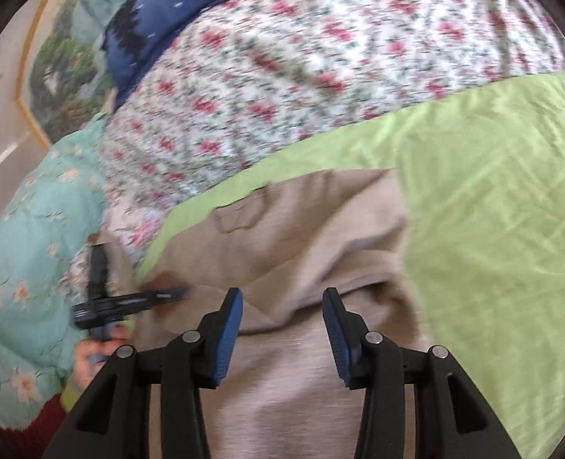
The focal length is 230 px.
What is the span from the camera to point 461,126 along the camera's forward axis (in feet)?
0.79

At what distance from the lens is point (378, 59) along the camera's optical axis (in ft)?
0.96

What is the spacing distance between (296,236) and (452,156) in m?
0.23

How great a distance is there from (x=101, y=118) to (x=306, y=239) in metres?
0.94

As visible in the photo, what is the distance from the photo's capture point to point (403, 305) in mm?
159

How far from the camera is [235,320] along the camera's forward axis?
0.10 meters

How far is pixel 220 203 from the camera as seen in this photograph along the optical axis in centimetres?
47.7

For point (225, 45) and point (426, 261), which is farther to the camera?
point (225, 45)

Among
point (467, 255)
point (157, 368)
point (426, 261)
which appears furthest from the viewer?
point (426, 261)

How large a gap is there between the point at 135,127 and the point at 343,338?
625mm

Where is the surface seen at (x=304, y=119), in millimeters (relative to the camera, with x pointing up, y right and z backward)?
(213, 42, -410)

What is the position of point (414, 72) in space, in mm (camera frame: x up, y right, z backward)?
(284, 237, -293)

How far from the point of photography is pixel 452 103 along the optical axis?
274mm

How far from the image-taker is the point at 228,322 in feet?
0.30

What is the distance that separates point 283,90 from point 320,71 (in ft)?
0.25

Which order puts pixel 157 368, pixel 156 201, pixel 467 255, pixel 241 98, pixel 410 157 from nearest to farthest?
pixel 157 368
pixel 467 255
pixel 410 157
pixel 241 98
pixel 156 201

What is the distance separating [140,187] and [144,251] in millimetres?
207

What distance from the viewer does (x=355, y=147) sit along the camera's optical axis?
13.79 inches

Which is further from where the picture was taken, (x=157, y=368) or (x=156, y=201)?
(x=156, y=201)

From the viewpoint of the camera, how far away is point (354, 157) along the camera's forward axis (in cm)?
33.8

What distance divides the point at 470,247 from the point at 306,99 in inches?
14.06

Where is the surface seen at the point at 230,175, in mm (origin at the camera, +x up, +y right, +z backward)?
(132, -127, -549)

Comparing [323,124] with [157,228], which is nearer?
[323,124]
